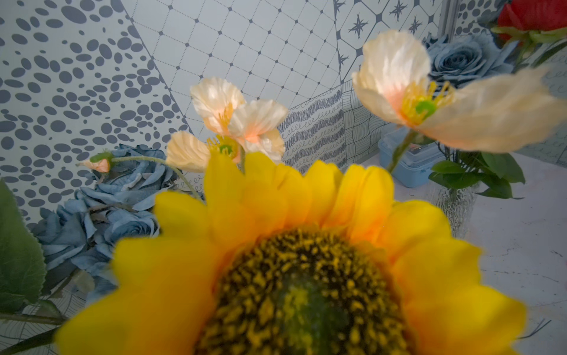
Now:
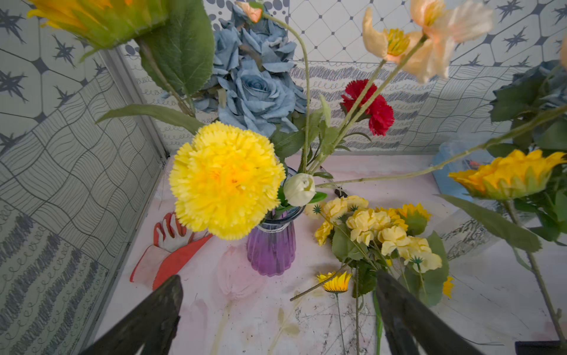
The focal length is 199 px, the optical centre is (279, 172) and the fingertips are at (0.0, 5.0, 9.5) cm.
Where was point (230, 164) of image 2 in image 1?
out of view
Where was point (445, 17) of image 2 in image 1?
[235, 122]
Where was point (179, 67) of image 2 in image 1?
[7, 284]
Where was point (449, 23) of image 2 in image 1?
[239, 128]
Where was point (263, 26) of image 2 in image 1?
[123, 168]
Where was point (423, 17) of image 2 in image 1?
[219, 127]
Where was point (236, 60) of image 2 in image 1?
[91, 226]
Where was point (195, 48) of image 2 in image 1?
[13, 258]
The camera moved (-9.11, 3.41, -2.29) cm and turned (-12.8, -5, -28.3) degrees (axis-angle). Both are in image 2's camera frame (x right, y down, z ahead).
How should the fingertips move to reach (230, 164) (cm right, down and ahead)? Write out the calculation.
Match in image 1: out of view, so can't triangulate
Estimated depth ≈ 13.0 cm
Right of the camera = (x - centre x) · depth / focal length = (230 - 279) · 13.0 / 199 = -3.2 cm
Down from the camera = (y - centre y) · depth / focal length = (164 - 172) · 13.0 / 199 = -0.5 cm
Offset = (right, down, depth) - fingertips = (-3.2, -0.5, 13.0) - (0.0, 5.0, 9.5) = (-3.2, -5.5, 3.5) cm
If I closed now, would that point be between the fingertips? no
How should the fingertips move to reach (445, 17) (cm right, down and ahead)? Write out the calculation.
Match in image 1: (235, 122)
Lens distortion: small
With the camera's turn undone = (235, 122) rotated by (12.8, 5, 28.3) degrees = (292, 61)
Disparity in x = 292 - 445 = -153 px
Pixels from centre = 292 - 279 = 13 px
Depth = (focal length · move right - pixels from centre · move ahead) / disparity = (199 · (-9.11) - 13 · (-2.29)) / (-153) = (-1812.89 - (-29.77)) / (-153) = -1783.12 / (-153) = 11.7 cm
Right of the camera ≈ 9.8 cm
Down from the camera ≈ -8.6 cm
Offset = (right, down, depth) - fingertips = (9.8, -8.6, 11.7) - (0.0, 5.0, 9.5) = (9.8, -13.6, 2.2) cm
If I closed now, would that point be between the fingertips? no
